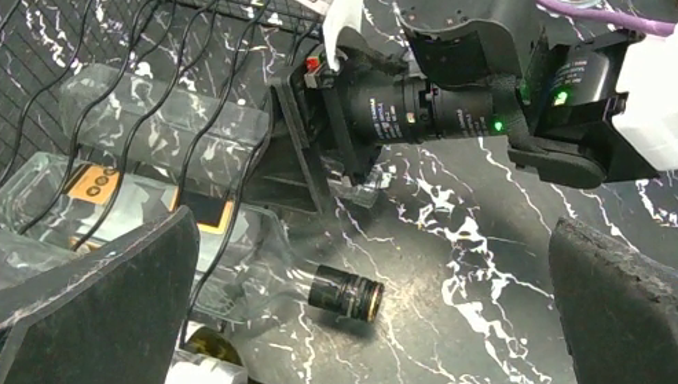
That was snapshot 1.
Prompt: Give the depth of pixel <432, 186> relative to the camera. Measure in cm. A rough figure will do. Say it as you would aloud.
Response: Fifty-one centimetres.

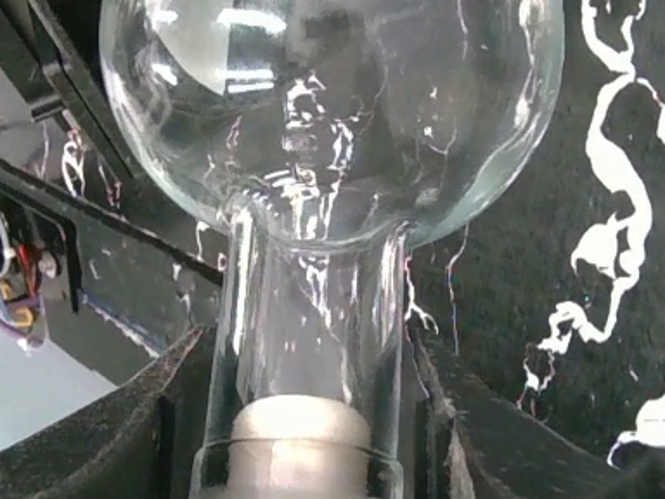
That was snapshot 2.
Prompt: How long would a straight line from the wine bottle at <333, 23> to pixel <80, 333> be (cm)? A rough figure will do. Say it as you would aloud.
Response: Forty-eight centimetres.

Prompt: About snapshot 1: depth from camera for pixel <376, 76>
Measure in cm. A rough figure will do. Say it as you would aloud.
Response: Thirty-eight centimetres.

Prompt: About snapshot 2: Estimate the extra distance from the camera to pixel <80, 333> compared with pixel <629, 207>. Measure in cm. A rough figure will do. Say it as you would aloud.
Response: Thirty-one centimetres.

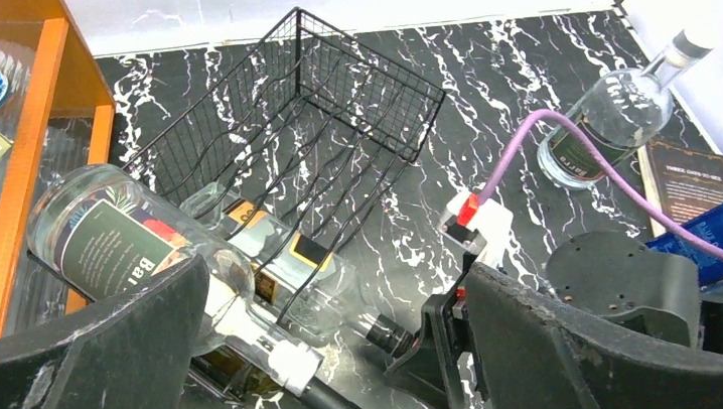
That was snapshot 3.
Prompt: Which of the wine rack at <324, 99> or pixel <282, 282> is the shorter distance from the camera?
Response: Pixel <282, 282>.

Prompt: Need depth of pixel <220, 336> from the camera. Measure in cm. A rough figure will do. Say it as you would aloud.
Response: Thirty centimetres.

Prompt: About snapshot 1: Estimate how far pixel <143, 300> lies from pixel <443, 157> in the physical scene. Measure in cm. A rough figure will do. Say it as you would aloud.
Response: Forty-two centimetres.

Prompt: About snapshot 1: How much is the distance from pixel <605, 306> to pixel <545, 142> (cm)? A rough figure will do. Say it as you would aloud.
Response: Twenty-four centimetres.

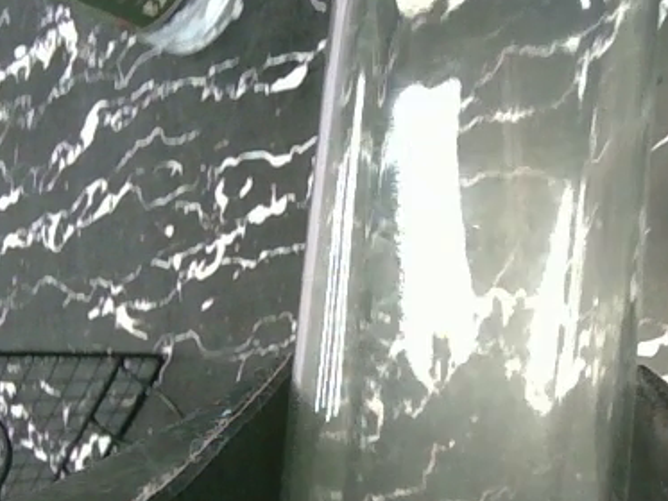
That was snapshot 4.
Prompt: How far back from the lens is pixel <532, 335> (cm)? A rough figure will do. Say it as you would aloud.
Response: Eleven centimetres.

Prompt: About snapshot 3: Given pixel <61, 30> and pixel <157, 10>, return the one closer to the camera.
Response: Pixel <61, 30>.

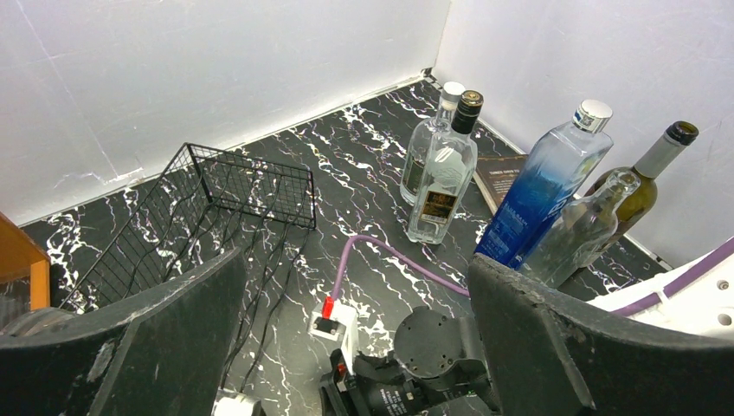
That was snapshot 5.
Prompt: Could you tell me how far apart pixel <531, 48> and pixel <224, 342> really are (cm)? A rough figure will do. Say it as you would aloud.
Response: Eighty-two centimetres.

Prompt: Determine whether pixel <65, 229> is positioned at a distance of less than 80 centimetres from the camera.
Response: Yes.

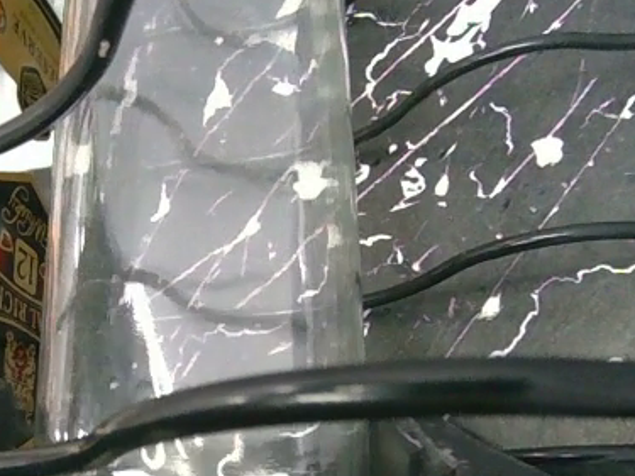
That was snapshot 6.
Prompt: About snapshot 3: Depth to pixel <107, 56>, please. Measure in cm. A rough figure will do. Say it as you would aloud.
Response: Sixty-one centimetres.

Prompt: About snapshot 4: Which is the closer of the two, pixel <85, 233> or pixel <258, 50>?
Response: Pixel <258, 50>.

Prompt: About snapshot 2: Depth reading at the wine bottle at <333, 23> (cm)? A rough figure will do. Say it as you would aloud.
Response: Eleven centimetres.

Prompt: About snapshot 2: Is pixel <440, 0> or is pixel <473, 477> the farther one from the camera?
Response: Pixel <440, 0>.

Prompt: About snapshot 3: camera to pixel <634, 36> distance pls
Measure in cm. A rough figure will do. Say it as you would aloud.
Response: Eighty centimetres.

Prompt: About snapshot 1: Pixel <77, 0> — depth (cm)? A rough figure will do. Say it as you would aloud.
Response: Fifty-nine centimetres.

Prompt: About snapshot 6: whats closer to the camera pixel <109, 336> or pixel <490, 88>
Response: Pixel <109, 336>.

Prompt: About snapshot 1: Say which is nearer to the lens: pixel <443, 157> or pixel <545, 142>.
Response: Pixel <545, 142>.

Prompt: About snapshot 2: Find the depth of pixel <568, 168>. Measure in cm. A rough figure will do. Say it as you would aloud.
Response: Twenty-four centimetres.

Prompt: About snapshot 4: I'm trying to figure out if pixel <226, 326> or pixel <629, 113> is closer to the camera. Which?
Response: Pixel <629, 113>.

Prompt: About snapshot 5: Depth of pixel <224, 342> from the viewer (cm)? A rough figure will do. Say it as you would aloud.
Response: Thirteen centimetres.

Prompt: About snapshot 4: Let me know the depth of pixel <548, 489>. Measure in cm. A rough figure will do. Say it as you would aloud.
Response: Eleven centimetres.

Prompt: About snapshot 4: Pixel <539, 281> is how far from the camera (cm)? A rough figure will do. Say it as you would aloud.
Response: Eleven centimetres.

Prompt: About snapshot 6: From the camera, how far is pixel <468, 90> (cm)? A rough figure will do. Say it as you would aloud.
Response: Eighteen centimetres.

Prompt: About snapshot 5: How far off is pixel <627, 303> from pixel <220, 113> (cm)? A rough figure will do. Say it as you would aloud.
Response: Seventy centimetres.

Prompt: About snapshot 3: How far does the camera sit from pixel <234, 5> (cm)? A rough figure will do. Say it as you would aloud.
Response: Sixty-three centimetres.

